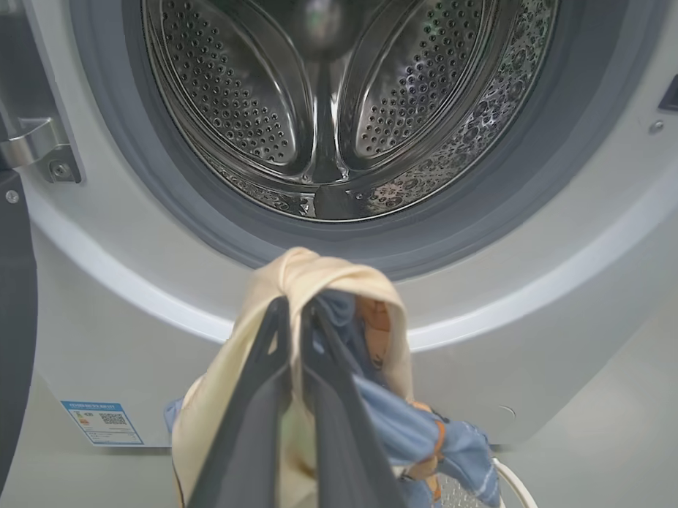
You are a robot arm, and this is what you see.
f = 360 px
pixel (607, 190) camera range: 271 mm
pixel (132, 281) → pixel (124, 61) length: 155 mm
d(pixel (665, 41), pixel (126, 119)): 300 mm
